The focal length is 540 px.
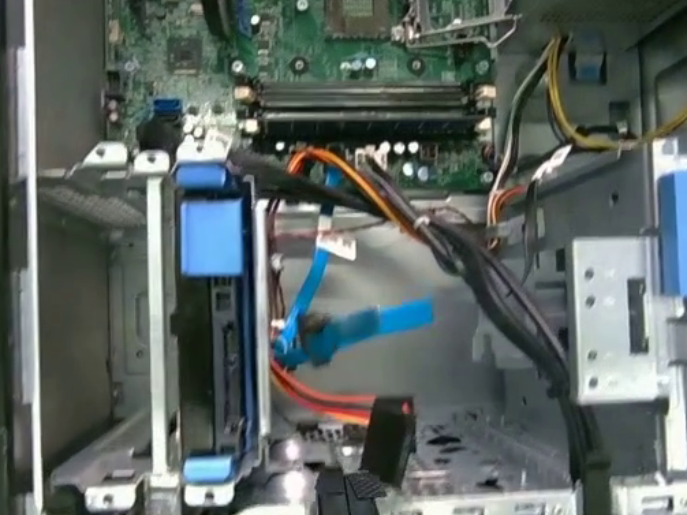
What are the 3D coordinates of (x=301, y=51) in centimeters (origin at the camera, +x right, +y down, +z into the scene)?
(-2.7, -13.0, 34.9)

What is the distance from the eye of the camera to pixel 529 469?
0.233 m

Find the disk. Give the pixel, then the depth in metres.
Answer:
[213, 351], 0.196 metres

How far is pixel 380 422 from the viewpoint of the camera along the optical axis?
0.176 metres

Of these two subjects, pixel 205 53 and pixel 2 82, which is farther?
pixel 205 53

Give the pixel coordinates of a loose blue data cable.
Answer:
[348, 331]

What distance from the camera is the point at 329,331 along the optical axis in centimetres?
15.6

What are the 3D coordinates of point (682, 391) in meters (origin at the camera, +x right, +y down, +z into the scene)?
(0.127, 0.050, 0.206)

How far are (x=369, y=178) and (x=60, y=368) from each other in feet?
0.596

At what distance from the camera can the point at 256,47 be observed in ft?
1.136

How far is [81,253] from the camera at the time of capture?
285 mm

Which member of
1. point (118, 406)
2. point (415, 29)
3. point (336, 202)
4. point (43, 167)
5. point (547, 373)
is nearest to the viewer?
point (43, 167)

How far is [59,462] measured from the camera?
204mm

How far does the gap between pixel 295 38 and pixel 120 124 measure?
12.2 cm

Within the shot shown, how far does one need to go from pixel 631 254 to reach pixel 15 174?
0.221 m

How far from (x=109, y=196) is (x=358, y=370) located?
0.195m

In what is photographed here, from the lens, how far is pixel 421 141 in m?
0.348

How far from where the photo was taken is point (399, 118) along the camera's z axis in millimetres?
325

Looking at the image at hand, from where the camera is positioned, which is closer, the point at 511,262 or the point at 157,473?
the point at 157,473
